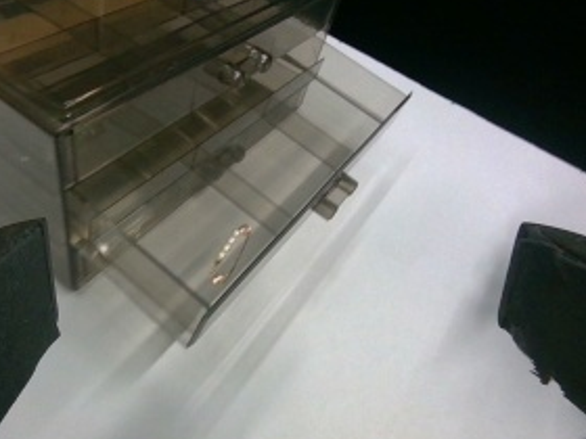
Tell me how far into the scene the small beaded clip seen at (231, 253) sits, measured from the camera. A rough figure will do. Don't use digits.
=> Ten inches.
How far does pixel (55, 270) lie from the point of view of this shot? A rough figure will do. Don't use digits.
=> Eight inches.
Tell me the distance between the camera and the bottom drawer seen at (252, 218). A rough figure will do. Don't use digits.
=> Eleven inches.
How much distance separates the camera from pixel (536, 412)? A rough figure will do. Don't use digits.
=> Ten inches.
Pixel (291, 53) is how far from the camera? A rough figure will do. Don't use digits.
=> Eleven inches.
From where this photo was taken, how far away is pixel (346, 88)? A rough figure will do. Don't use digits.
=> Thirteen inches.
